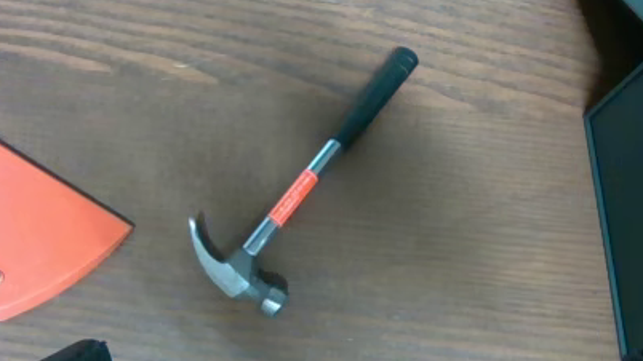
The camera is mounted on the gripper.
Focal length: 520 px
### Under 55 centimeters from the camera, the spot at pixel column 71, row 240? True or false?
True.

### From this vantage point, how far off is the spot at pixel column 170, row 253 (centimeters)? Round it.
28 centimeters.

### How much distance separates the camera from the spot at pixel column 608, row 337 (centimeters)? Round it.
The camera is 28 centimeters from the spot at pixel column 608, row 337.

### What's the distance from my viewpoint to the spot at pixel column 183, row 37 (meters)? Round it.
0.33 meters from the camera.

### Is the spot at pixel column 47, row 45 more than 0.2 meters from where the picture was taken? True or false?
True.

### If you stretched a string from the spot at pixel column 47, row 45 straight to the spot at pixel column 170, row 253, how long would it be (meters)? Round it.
My estimate is 0.15 meters.

